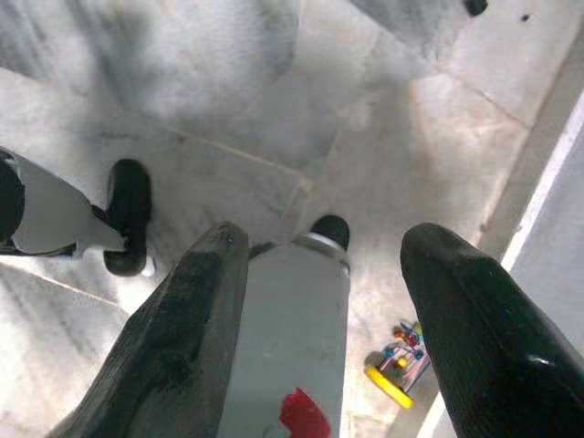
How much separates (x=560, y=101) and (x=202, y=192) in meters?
0.582

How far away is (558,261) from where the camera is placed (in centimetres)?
45.1

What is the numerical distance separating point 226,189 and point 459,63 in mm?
437

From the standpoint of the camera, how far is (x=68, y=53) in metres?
0.620

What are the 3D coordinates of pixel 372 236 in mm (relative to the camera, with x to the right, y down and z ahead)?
(138, 32, 627)

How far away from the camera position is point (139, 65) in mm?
619

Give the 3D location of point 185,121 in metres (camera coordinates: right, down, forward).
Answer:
(-0.176, -0.162, 0.625)

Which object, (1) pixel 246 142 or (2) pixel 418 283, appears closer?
(2) pixel 418 283

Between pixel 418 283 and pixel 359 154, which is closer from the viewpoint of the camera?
pixel 418 283

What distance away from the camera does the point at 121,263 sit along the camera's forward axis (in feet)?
2.031

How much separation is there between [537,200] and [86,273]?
0.738 m

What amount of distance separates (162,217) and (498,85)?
60.2 cm

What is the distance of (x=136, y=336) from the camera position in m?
0.059

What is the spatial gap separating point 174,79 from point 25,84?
0.255 metres

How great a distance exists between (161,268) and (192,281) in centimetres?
62.5

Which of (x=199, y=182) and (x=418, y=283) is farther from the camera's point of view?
(x=199, y=182)

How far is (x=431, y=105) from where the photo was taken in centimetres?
61.1

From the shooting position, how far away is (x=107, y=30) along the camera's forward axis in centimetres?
61.5

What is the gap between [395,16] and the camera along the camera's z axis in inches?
23.68

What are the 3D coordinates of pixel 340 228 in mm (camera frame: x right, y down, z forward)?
(83, 18, 617)

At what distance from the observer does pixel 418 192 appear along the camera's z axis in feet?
2.033
